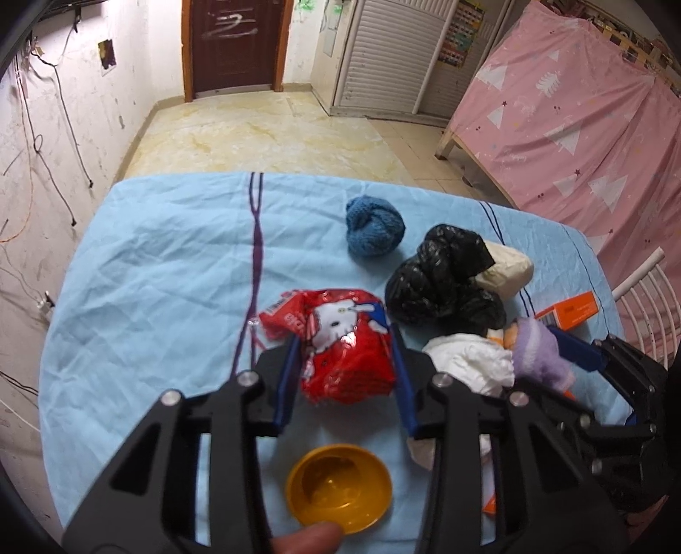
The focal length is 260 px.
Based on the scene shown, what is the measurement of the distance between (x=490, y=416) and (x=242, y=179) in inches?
7.86

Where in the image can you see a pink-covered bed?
[574,127]

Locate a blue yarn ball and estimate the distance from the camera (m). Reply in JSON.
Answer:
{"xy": [375, 225], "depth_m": 0.145}

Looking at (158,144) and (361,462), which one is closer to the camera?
(361,462)

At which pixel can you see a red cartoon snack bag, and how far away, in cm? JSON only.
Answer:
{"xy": [340, 345], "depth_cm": 10.2}

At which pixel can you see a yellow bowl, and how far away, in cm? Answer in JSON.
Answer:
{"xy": [338, 489], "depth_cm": 8.8}

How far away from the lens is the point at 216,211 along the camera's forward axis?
154mm

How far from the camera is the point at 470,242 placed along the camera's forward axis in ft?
0.401

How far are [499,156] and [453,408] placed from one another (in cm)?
164.8

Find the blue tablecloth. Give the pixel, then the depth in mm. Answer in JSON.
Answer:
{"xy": [161, 272], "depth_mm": 124}

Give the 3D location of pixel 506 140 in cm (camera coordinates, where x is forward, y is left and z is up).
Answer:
(118.4, -94.4, 74.9)

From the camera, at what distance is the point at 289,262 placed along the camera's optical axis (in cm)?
14.7

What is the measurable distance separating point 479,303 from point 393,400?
2.59 inches

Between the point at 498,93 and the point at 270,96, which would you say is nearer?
the point at 498,93

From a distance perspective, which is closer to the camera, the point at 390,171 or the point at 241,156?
the point at 241,156

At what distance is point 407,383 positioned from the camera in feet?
0.259

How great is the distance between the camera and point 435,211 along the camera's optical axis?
0.199 metres

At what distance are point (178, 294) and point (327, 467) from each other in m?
0.115

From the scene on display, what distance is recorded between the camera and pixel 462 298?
122 millimetres

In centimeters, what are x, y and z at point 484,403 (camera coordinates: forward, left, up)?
(6.9, -4.6, -4.4)

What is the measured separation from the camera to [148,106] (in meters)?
1.350

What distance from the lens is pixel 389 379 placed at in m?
0.098
